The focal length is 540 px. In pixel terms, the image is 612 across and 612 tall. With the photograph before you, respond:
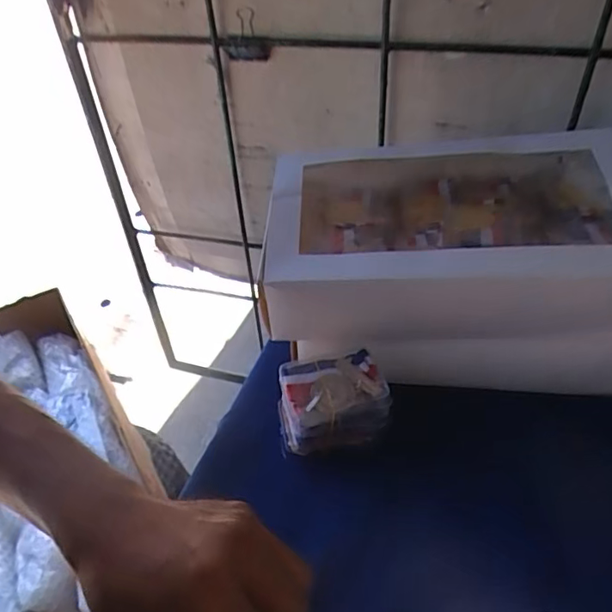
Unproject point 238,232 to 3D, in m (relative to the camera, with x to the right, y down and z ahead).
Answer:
(-0.109, -0.119, 0.875)

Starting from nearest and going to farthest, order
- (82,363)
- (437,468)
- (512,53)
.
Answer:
(437,468) < (512,53) < (82,363)

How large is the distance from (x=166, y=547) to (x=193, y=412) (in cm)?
159.5

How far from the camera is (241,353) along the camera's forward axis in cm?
197.4

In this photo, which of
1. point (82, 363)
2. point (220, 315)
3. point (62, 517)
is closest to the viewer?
point (62, 517)

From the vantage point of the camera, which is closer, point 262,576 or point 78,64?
point 262,576

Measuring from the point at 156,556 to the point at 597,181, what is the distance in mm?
431

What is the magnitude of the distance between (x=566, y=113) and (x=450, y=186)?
201 mm

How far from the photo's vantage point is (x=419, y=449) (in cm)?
47.7

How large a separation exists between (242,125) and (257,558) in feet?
2.008

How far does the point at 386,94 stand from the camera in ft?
2.160

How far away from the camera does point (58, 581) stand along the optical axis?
56.5 cm

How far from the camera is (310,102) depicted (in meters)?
0.685

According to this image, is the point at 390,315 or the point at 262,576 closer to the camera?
the point at 262,576

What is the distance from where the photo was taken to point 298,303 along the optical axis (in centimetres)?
41.8

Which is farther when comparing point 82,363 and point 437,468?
point 82,363

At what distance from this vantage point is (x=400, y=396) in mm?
483

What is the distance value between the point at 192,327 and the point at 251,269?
1128 mm

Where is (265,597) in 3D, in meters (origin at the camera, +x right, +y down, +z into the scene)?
(-0.019, 0.138, 0.256)

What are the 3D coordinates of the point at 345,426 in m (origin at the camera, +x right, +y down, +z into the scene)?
(0.031, 0.094, 0.424)

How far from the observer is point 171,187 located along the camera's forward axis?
86.5cm

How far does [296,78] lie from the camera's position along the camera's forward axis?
0.685 metres

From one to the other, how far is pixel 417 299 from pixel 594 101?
33.6cm
